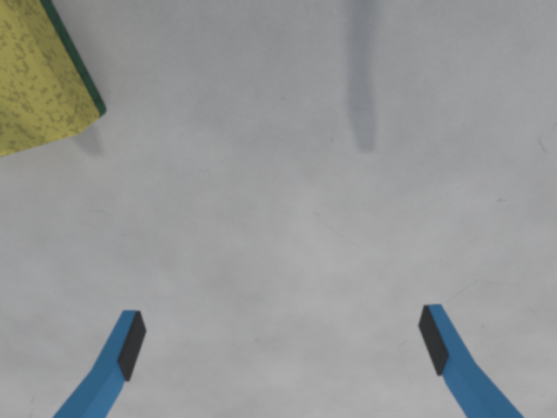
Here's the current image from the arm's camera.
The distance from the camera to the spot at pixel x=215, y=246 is 18.0 cm.
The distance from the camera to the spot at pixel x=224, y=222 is 17.3 cm.
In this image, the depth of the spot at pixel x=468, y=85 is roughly 14.2 cm.
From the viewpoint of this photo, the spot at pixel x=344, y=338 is 21.2 cm away.
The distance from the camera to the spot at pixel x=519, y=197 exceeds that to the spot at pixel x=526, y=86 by 2.4 cm.
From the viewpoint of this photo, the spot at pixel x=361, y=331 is 20.9 cm away.
